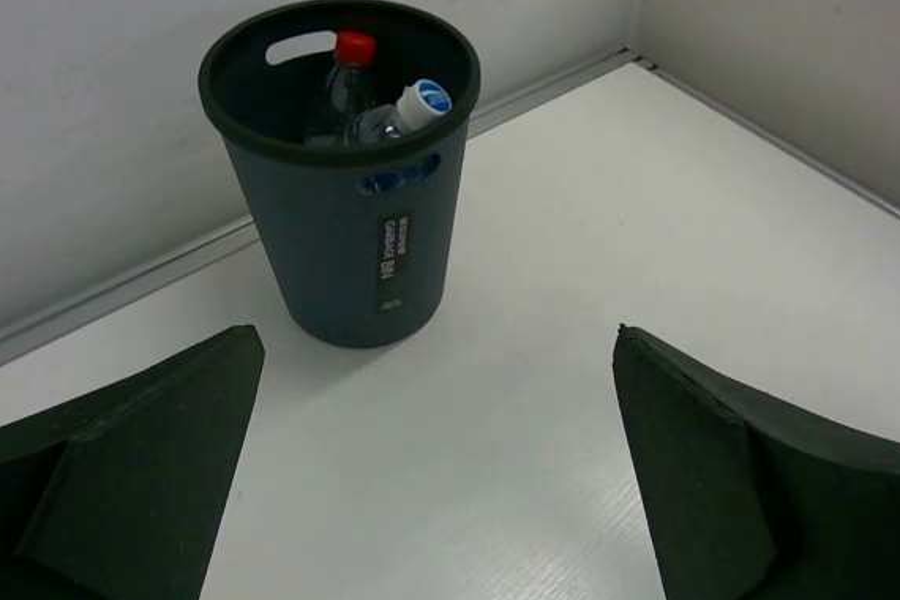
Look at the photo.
Up or down in the image: which way must the bottle located at x=346, y=93 move to reach the dark grey bin located at x=356, y=256?
down
Seen in this image, does the gripper lie left or right of the dark grey bin located at x=356, y=256?
right
Does the dark grey bin located at x=356, y=256 need to move down or up in the image so that it reaches the red cap located at x=356, y=49?
up
